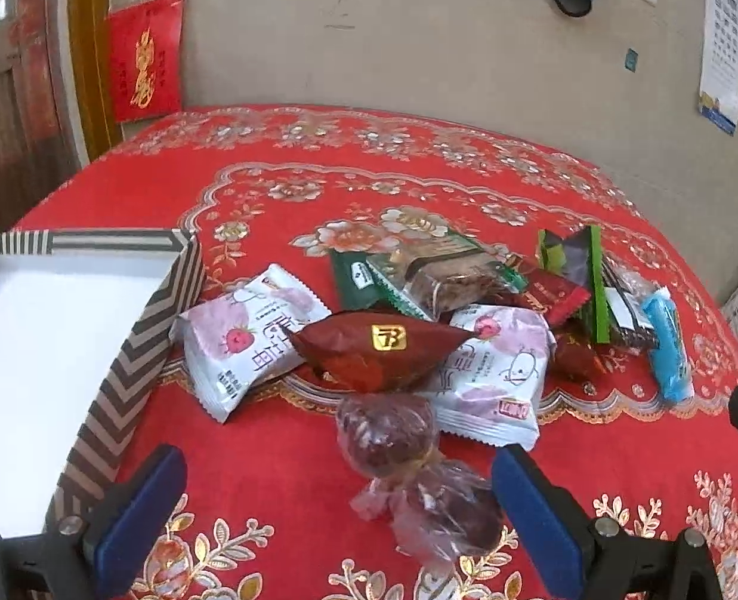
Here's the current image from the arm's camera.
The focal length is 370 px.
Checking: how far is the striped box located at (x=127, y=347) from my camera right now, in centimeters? Its depth is about 12.4 centimeters.
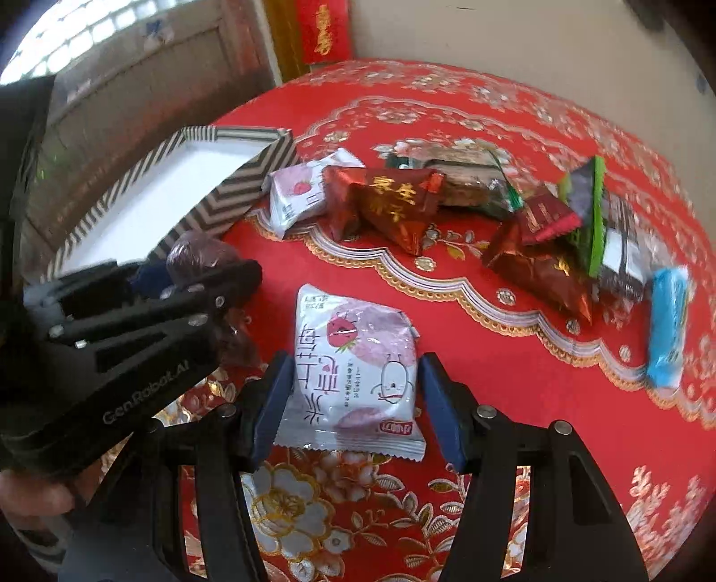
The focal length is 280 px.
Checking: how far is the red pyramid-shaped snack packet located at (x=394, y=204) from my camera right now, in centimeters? Its depth is about 14.4 centimeters.
